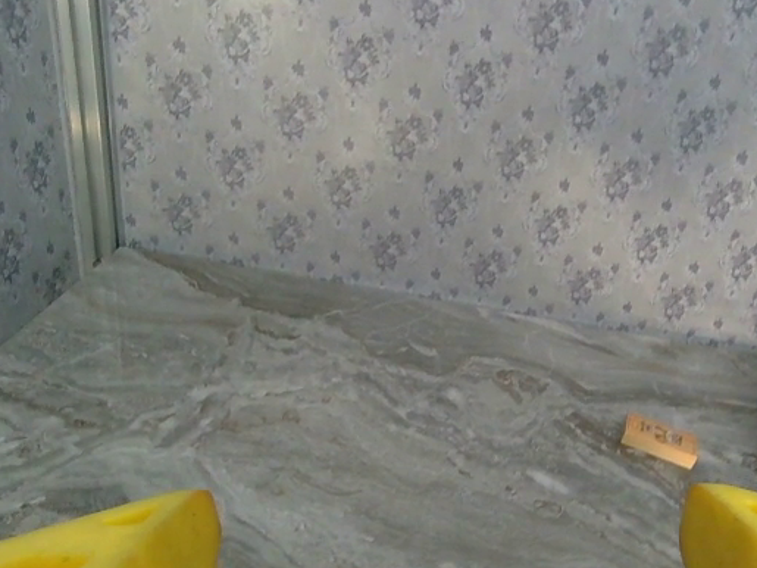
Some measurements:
* **the small tan tag lateral position vs fingertips:** 178mm right.
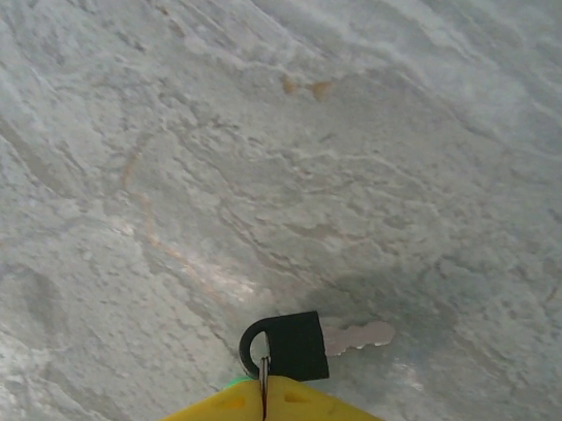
* **the key seen at <290, 346> lateral position vs fingertips:** 7mm right.
